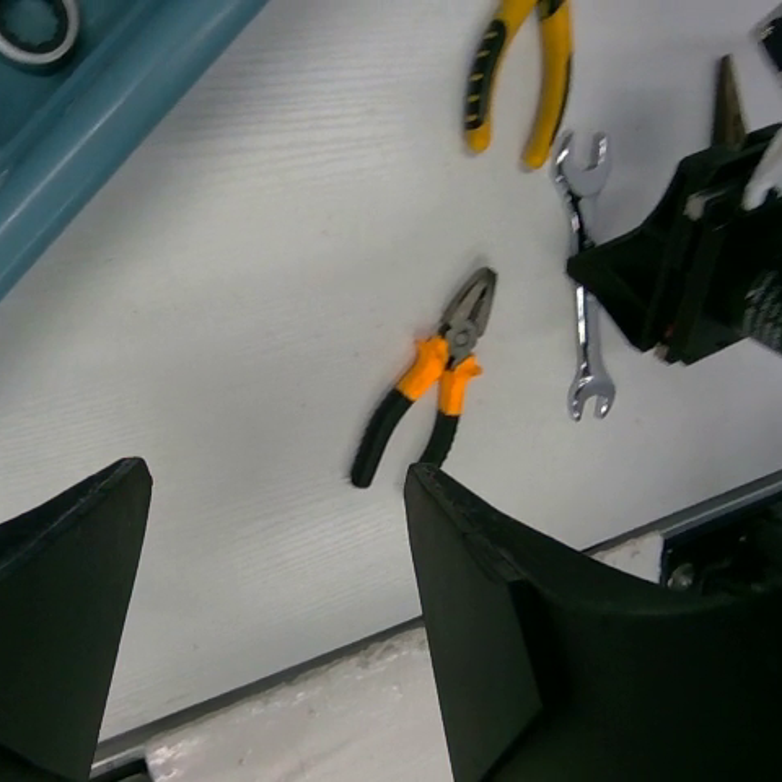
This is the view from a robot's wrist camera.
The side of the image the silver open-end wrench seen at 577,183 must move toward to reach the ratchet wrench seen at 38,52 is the left.
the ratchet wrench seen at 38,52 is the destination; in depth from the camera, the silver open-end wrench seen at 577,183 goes closer
